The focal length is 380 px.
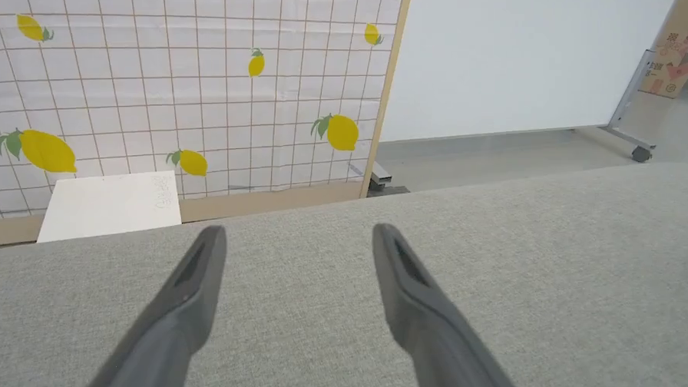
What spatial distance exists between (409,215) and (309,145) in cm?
48.6

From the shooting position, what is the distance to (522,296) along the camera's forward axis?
0.252 meters

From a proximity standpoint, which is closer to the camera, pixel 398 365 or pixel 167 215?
pixel 398 365

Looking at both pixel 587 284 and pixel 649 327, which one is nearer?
pixel 649 327

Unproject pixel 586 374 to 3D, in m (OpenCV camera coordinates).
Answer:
(0.123, 0.093, 0.206)

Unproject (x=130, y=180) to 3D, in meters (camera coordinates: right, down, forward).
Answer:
(-0.384, -0.026, 0.631)

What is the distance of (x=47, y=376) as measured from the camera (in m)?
0.149

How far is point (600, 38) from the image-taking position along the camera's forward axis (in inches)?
47.85

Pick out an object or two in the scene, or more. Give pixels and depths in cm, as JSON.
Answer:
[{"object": "lemon-print screen", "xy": [85, 62], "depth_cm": 52.6}, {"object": "white box", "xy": [111, 203], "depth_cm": 57.0}]

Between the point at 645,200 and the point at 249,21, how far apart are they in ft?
1.867

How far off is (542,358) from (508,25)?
3.360 ft

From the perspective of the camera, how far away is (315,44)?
0.672 meters

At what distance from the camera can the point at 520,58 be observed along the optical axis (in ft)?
3.680

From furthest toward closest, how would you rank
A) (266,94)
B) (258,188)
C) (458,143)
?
1. (458,143)
2. (258,188)
3. (266,94)

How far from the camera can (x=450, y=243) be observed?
292 millimetres

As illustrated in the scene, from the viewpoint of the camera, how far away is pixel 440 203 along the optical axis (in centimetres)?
35.0

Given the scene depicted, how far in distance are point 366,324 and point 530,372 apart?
0.084m

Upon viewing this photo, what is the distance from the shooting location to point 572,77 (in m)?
1.253
